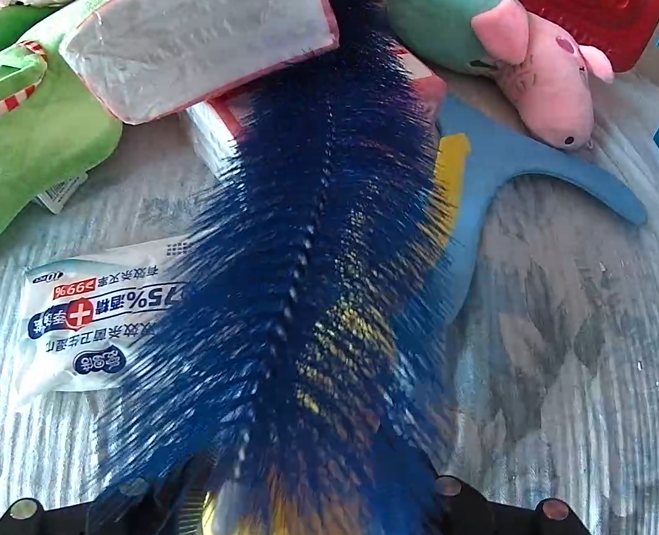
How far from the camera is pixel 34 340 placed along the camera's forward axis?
0.400 feet

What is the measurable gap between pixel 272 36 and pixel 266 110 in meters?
0.029

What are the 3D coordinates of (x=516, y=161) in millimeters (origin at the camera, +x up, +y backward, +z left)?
(66, -204, -113)

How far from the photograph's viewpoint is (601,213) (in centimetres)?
21.7

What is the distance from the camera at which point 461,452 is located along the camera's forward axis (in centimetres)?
13.8

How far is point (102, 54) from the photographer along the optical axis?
0.326ft

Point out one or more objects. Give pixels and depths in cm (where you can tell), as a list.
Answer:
- blue hanger [535, 166]
- wipes pack [89, 314]: 12.8 cm
- blue bristle brush [306, 270]

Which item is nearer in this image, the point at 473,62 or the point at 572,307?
the point at 572,307

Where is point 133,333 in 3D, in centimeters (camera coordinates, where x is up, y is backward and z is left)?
(-2.3, -12.4, 7.1)

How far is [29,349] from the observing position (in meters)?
0.119

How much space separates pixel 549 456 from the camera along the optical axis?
5.49 inches

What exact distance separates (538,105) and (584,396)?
189mm

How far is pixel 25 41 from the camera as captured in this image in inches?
6.03

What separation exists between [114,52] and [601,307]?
0.262m

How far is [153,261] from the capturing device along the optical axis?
14.5 cm

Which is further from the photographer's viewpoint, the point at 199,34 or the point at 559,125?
the point at 559,125

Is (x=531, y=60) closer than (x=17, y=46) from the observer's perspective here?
No
